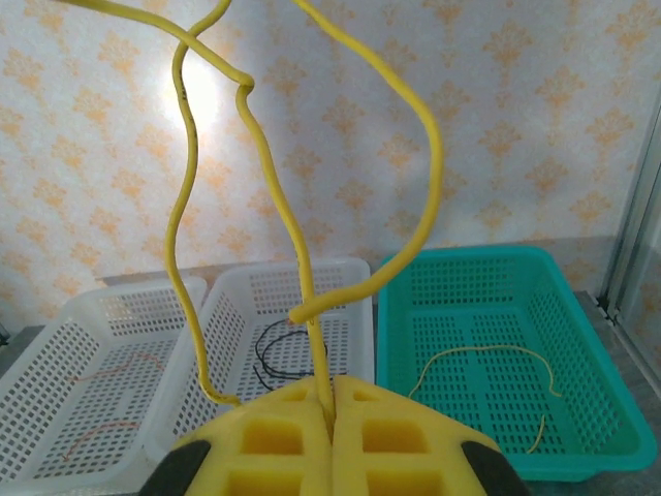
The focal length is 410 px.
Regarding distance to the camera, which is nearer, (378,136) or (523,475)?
(523,475)

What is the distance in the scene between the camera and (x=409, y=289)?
2.253ft

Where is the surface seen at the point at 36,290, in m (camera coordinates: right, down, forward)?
(-0.588, 0.091, 0.788)

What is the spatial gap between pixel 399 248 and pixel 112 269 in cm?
52.8

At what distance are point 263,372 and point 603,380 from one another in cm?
45.6

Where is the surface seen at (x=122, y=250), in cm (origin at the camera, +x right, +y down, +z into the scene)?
(-38.0, 1.1, 72.0)

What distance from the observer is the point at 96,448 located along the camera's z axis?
56.6cm

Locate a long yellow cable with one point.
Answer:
(300, 238)

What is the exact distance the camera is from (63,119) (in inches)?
23.25

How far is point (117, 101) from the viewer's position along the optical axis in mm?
571

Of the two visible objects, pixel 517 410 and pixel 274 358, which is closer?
pixel 517 410

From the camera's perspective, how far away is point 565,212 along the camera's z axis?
62.3 cm

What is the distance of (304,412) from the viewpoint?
73 mm

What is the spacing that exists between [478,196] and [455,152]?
0.276 ft

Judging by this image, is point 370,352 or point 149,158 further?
point 149,158

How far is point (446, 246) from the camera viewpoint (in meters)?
0.673

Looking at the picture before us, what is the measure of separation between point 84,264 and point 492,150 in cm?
73.1

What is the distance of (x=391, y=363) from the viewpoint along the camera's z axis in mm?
519
